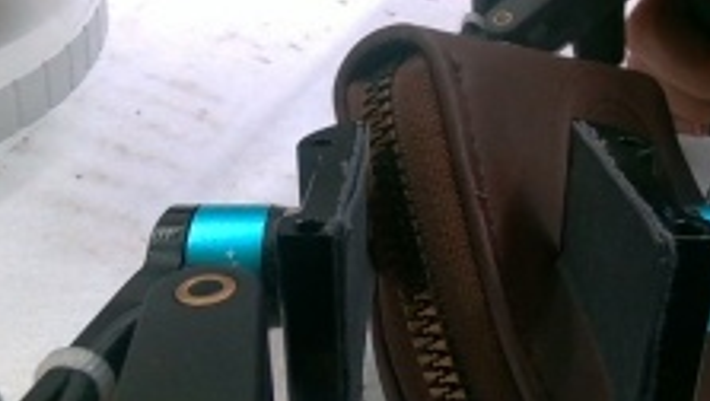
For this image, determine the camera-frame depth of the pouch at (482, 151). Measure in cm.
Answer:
10.5 centimetres
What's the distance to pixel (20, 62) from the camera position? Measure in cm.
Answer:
18.1 centimetres
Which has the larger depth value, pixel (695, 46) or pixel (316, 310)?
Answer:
Pixel (695, 46)
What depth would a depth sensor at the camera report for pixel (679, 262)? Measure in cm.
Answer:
7.1 centimetres
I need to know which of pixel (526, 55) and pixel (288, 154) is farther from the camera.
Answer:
Pixel (288, 154)
